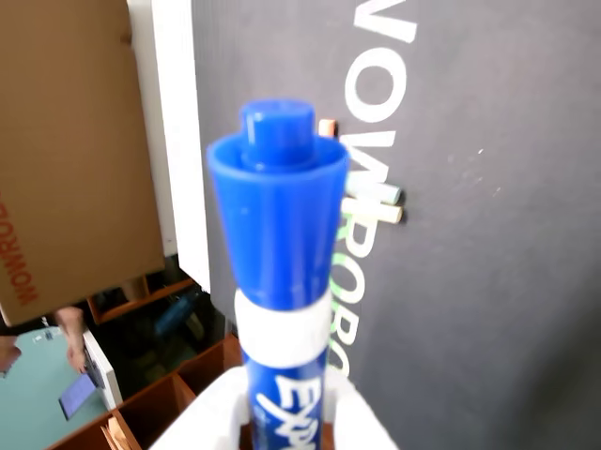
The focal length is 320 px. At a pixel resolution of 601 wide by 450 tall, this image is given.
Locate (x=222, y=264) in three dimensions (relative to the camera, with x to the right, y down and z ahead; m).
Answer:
(-0.088, 0.041, 0.376)

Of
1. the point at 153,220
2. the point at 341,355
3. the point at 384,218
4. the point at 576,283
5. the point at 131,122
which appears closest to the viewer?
the point at 576,283

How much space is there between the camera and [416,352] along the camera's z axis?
0.717 ft

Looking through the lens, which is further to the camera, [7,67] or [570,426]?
[7,67]

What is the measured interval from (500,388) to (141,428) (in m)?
1.75

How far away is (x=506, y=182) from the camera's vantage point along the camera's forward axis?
155 millimetres

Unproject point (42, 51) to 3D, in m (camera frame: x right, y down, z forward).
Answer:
(-0.279, -0.195, 0.350)

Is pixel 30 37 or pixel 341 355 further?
pixel 30 37

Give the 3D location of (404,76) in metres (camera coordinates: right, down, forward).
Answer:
(0.056, -0.082, 0.175)

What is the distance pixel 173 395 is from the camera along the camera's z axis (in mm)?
1568

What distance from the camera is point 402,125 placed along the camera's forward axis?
183 millimetres

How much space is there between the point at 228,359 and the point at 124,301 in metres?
0.58

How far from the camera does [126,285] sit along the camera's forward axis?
1.47 m

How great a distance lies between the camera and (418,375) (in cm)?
22.2

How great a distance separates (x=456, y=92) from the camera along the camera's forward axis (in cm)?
16.0

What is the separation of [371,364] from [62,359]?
2.19 metres

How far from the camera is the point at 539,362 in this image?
0.17m

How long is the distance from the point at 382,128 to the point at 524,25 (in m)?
0.08

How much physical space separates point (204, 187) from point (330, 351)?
8.35 inches

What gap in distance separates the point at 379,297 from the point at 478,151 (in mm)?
114

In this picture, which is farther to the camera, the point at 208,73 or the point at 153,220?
the point at 153,220

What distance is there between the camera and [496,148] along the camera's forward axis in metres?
0.15

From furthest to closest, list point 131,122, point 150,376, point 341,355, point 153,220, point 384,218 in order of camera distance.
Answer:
point 150,376 → point 153,220 → point 131,122 → point 341,355 → point 384,218
